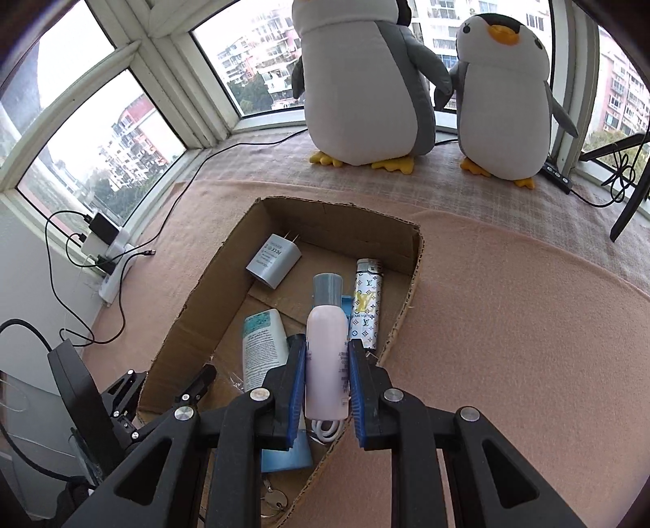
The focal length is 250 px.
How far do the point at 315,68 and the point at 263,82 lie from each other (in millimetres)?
272

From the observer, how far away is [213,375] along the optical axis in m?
0.22

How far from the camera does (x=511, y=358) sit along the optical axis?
160 mm

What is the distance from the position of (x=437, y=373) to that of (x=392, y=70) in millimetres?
299

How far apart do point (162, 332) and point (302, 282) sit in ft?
0.70

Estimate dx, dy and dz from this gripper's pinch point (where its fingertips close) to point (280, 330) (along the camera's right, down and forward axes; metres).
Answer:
(-0.041, 0.006, 0.083)

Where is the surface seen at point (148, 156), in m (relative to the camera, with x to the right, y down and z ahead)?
(-0.424, -0.300, 0.431)

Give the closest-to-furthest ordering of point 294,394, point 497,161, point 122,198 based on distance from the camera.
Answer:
point 294,394 < point 497,161 < point 122,198

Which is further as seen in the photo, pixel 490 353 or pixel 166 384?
pixel 166 384

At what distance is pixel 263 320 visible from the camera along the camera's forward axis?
0.719ft

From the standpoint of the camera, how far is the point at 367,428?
2.61 inches

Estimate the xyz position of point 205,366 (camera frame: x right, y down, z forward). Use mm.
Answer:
(-118, 83, 217)

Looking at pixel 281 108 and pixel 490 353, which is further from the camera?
pixel 281 108

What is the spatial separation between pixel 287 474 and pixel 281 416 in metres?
0.15

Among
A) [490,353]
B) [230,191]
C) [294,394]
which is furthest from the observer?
[230,191]

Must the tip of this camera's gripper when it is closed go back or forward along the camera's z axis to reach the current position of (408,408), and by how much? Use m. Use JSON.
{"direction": "back", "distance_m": 0.060}

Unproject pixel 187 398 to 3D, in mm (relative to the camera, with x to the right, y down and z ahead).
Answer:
(-122, 103, 180)

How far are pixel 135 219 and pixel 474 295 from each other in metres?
0.63

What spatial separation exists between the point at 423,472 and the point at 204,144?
689 millimetres

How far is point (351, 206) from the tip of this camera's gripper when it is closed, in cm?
11.4

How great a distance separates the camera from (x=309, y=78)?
23.4 centimetres

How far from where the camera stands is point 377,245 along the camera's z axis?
210 mm

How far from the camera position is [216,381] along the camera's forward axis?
22.3 centimetres

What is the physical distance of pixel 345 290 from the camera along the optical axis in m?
0.23

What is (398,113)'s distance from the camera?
23.1cm

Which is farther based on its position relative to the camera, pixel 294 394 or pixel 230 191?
pixel 230 191

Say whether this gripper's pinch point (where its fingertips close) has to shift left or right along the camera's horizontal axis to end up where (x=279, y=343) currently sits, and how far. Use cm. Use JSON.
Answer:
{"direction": "left", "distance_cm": 4.0}
